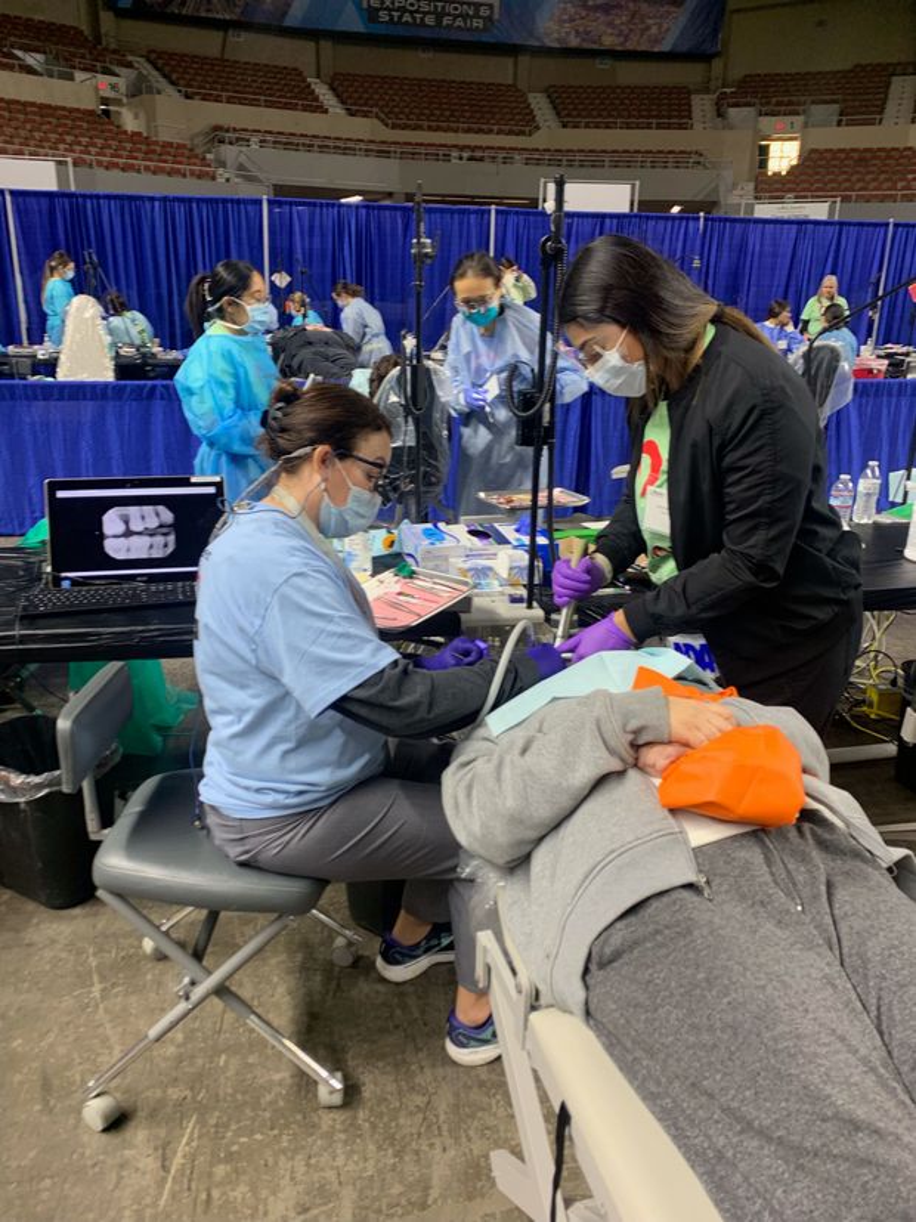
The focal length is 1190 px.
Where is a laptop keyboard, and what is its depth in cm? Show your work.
Pixel: (107, 597)
Endpoints: (19, 605), (195, 591)
Apparent size = √((195 - 19)² + (605 - 591)²) = 177 px
Actual size ≈ 33.3 cm
Distance from the camera = focal length · actual size / apparent size = 1190 · 33.3 / 177 = 223.9 cm
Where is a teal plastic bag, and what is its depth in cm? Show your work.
Pixel: (145, 704)
Endpoints: (71, 662), (175, 726)
Apparent size = √((175 - 71)² + (726 - 662)²) = 122 px
Actual size ≈ 27.6 cm
Distance from the camera = focal length · actual size / apparent size = 1190 · 27.6 / 122 = 269.2 cm
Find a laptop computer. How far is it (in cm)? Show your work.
Pixel: (124, 541)
Endpoints: (21, 603), (222, 501)
Apparent size = √((222 - 21)² + (603 - 501)²) = 225 px
Actual size ≈ 43.9 cm
Distance from the camera = focal length · actual size / apparent size = 1190 · 43.9 / 225 = 232.2 cm
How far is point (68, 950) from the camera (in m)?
2.159
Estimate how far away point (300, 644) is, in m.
1.636
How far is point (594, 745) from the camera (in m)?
1.376
